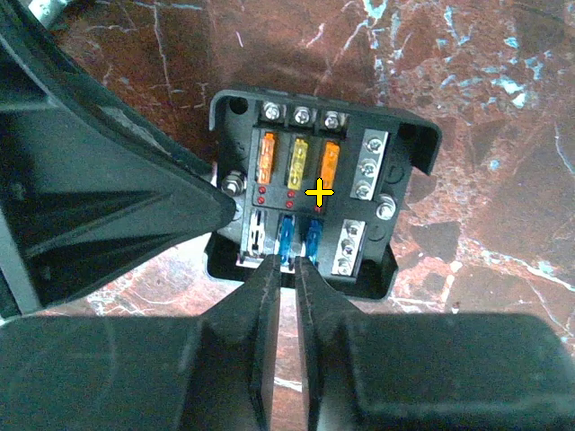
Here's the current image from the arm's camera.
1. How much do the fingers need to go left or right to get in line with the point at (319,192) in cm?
Right by 1.8 centimetres
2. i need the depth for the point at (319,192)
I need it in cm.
Roughly 15.0 centimetres
